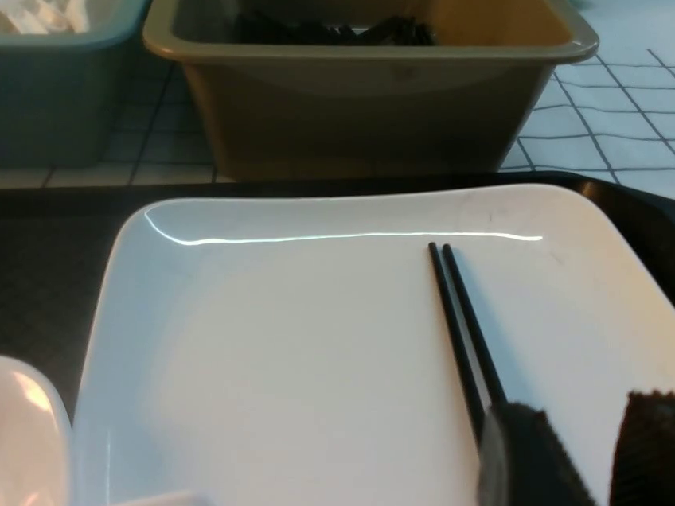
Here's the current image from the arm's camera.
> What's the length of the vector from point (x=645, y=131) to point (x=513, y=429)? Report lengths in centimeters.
47.0
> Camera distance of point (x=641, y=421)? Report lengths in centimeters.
10.2
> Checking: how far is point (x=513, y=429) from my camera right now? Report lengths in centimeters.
10.0
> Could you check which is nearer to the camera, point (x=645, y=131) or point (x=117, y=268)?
point (x=117, y=268)
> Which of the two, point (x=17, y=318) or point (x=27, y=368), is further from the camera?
point (x=17, y=318)
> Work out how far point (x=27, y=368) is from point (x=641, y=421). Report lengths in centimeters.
22.0
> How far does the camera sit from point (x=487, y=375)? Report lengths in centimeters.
30.8
